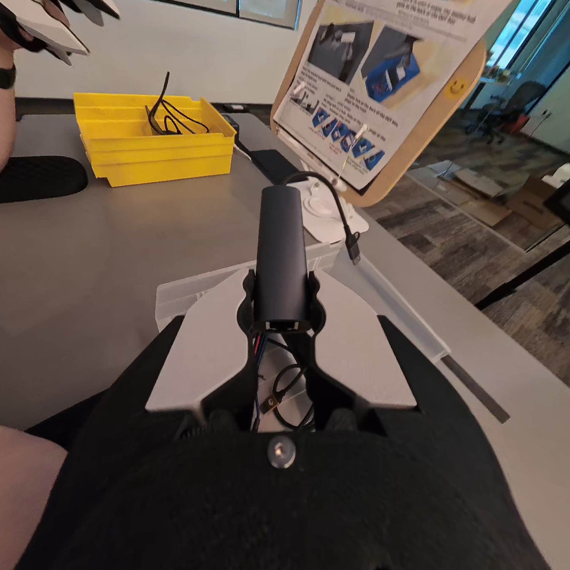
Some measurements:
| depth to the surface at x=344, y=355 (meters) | 0.077 |
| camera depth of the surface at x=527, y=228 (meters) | 2.415 |
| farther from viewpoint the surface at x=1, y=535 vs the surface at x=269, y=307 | surface at x=1, y=535 |
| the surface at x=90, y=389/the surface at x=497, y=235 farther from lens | surface at x=497, y=235 |
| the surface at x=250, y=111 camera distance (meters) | 2.956 |
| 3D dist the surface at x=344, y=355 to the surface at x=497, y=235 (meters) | 2.918 |
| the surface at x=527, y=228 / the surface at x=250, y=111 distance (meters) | 3.318 |
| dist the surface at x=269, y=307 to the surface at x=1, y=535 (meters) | 0.300 |
